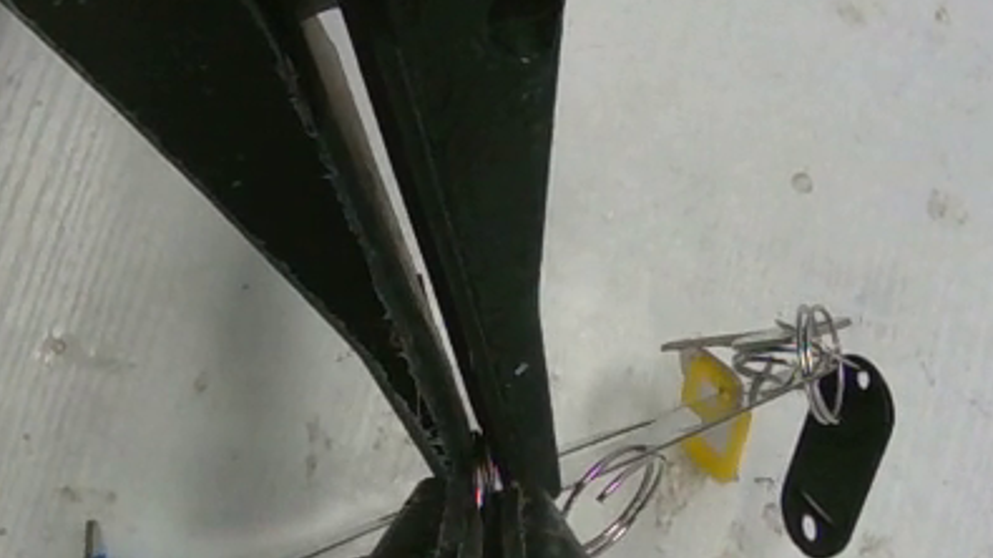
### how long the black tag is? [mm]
Approximately 59 mm

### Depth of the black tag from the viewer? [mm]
Approximately 319 mm

